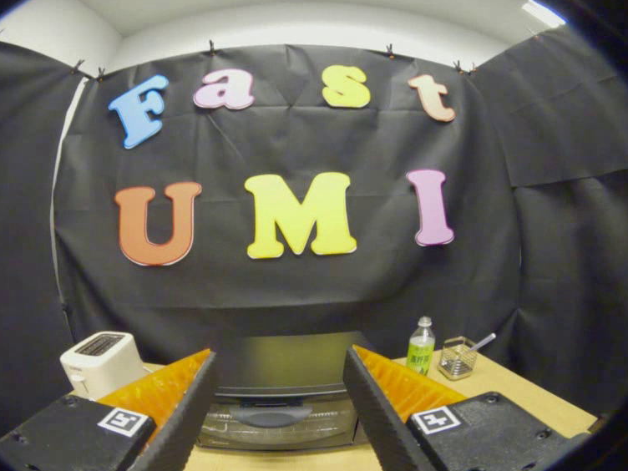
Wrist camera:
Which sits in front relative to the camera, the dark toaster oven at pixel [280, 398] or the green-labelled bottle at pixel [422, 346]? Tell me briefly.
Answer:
It's the dark toaster oven.
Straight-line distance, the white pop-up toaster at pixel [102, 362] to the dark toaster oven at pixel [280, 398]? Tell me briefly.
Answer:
It's about 38.1 cm.
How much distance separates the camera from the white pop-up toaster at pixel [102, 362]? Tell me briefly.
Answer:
34.7 cm, roughly.
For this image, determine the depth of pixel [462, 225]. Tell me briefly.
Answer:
Close to 91.2 cm.
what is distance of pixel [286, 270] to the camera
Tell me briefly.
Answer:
Close to 82.6 cm.
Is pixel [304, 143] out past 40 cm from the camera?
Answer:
Yep.
